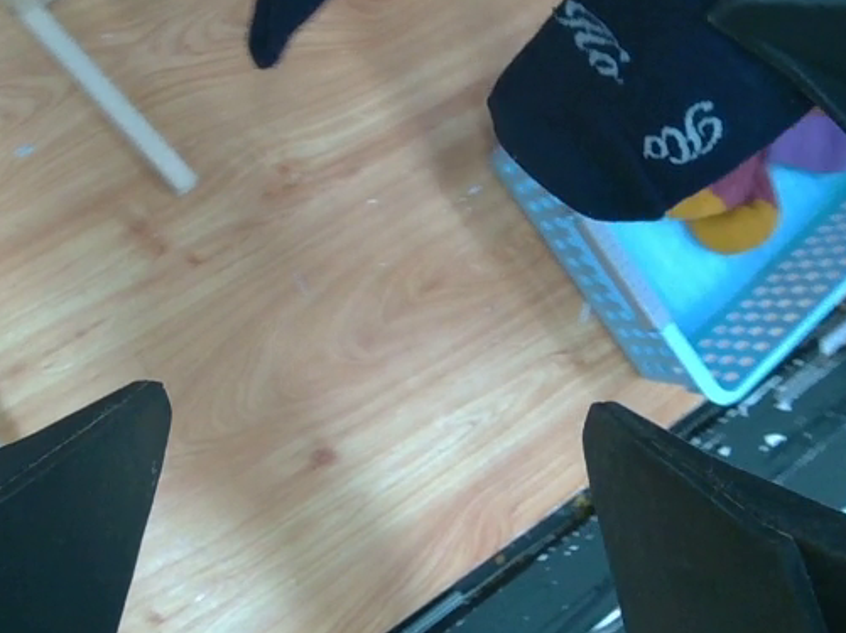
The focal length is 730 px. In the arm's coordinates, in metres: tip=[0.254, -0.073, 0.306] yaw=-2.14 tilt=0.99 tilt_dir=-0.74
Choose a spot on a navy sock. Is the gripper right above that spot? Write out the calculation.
Navy sock: at (634, 88)
Where the gripper would land: (252, 386)
Gap right in the picture ≈ 0.088 m
Gap up in the picture ≈ 0.092 m
Picture right, in the arm's axes = (cos(yaw), sin(yaw)) = (cos(-2.14), sin(-2.14)) = (-0.539, -0.842)
Picture up, in the arm's axes = (-sin(yaw), cos(yaw)) = (0.842, -0.539)
Move = gap right * picture right + gap up * picture up = 0.088 * (-0.539, -0.842) + 0.092 * (0.842, -0.539) = (0.030, -0.124) m
New position = tip + move = (0.254, -0.073) + (0.030, -0.124) = (0.284, -0.197) m
Length of the move = sqrt(0.030^2 + (-0.124)^2) = 0.128 m
Lined up (within 0.02 m)? 0.128 >= 0.02, so no
